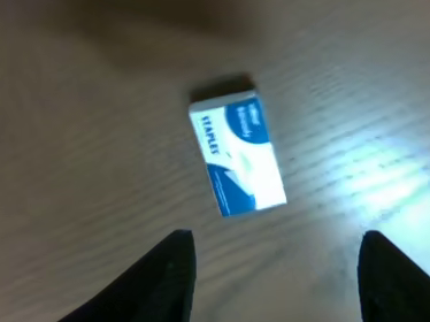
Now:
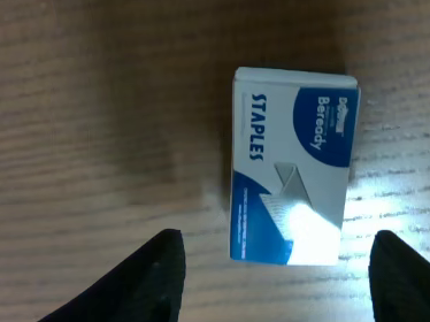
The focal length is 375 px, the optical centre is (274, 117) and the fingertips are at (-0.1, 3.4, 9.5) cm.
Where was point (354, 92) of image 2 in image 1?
[256, 99]
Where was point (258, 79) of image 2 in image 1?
[201, 108]
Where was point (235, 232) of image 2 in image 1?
[219, 199]
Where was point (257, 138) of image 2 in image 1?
[212, 140]
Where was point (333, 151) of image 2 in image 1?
[258, 135]
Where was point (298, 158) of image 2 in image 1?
[239, 145]
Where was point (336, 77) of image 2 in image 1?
[243, 93]
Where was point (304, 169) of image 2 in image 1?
[244, 150]
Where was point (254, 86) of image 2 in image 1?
[200, 113]
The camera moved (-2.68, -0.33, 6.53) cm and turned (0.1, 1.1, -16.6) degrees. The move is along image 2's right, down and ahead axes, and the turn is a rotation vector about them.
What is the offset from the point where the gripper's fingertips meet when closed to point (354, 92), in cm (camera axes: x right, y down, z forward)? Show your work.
In image 1: (256, 99)
Lens distortion: small
Corrected for the turn = (256, 99) rotated by (-0.1, -1.1, 16.6) degrees = (255, 94)
Parallax in x = 255 - 354 = -99 px
Pixels from centre = 255 - 274 = -19 px
Depth = (focal length * move right - pixels from centre * move ahead) / parallax = (375 * (-2.68) - (-19) * 6.53) / (-99) = (-1005 - (-124.07)) / (-99) = -880.93 / (-99) = 8.9 cm
Right of the camera = (x - centre x) * depth / focal length = (354 - 274) * 8.9 / 375 = 1.9 cm
Down from the camera = (y - centre y) * depth / focal length = (92 - 117) * 8.9 / 375 = -0.6 cm
From the fingertips = (right, down, depth) - fingertips = (1.9, -0.6, 8.9) - (-0.1, 3.4, 9.5) = (2.0, -4.0, -0.6) cm
Between the fingers? no
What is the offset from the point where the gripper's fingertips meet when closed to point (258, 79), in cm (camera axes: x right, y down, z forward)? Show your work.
In image 1: (201, 108)
Lens distortion: small
Corrected for the turn = (201, 108) rotated by (-0.1, -1.1, 16.6) degrees = (199, 87)
Parallax in x = 199 - 258 = -59 px
Pixels from centre = 199 - 274 = -75 px
Depth = (focal length * move right - pixels from centre * move ahead) / parallax = (375 * (-2.68) - (-75) * 6.53) / (-59) = (-1005 - (-489.75)) / (-59) = -515.25 / (-59) = 8.7 cm
Right of the camera = (x - centre x) * depth / focal length = (258 - 274) * 8.7 / 375 = -0.4 cm
Down from the camera = (y - centre y) * depth / focal length = (79 - 117) * 8.7 / 375 = -0.9 cm
From the fingertips = (right, down, depth) - fingertips = (-0.4, -0.9, 8.7) - (-0.1, 3.4, 9.5) = (-0.3, -4.3, -0.8) cm
Between the fingers? no
